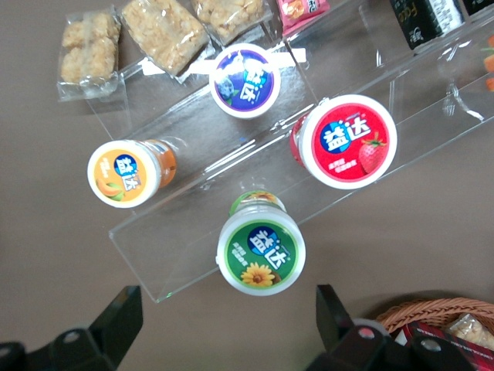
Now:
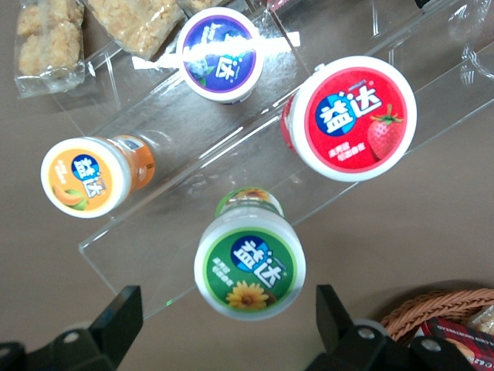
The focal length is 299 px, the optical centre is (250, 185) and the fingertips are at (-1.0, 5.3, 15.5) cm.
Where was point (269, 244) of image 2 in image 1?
[278, 234]
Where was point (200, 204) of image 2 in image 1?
[216, 203]
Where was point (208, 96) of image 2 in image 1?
[232, 113]
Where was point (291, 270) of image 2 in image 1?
[294, 256]
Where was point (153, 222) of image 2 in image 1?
[175, 215]
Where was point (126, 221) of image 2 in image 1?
[152, 213]
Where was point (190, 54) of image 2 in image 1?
[220, 78]
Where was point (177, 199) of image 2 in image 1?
[197, 198]
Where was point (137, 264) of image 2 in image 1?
[157, 251]
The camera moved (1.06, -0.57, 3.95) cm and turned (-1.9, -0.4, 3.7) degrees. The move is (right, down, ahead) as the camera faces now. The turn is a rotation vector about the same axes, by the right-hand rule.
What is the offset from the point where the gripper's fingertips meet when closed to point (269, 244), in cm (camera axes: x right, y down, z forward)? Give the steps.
In image 1: (278, 234)
Lens distortion: small
With the camera's turn undone = (278, 234) rotated by (1.9, 0.4, -3.7) degrees = (283, 222)
Disparity in y = 222 - 244 = -22 px
Pixels from centre = 222 - 185 = 37 px
Depth = (focal length × move down - pixels from centre × move ahead) / disparity = (299 × (-0.57) - 37 × 3.95) / (-22) = (-170.43 - 146.15) / (-22) = -316.58 / (-22) = 14.4 cm
Right of the camera = (x - centre x) × depth / focal length = (269 - 250) × 14.4 / 299 = 0.9 cm
Down from the camera = (y - centre y) × depth / focal length = (244 - 185) × 14.4 / 299 = 2.8 cm
Offset = (right, down, depth) - fingertips = (0.9, 2.8, 14.4) - (-1.0, 5.3, 15.5) = (1.9, -2.5, -1.1) cm
Between the fingers? no
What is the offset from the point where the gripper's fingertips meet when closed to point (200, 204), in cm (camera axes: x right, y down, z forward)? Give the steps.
In image 1: (216, 203)
Lens distortion: small
With the camera's turn undone = (216, 203) rotated by (1.9, 0.4, -3.7) degrees = (219, 195)
Disparity in x = 219 - 200 = 19 px
Pixels from centre = 219 - 250 = -31 px
Depth = (focal length × move right - pixels from centre × move ahead) / disparity = (299 × 1.06 - (-31) × 3.95) / 19 = (316.94 - (-122.45)) / 19 = 439.39 / 19 = 23.1 cm
Right of the camera = (x - centre x) × depth / focal length = (200 - 250) × 23.1 / 299 = -3.9 cm
Down from the camera = (y - centre y) × depth / focal length = (204 - 185) × 23.1 / 299 = 1.5 cm
Offset = (right, down, depth) - fingertips = (-3.9, 1.5, 23.1) - (-1.0, 5.3, 15.5) = (-2.9, -3.8, 7.6) cm
Between the fingers? no
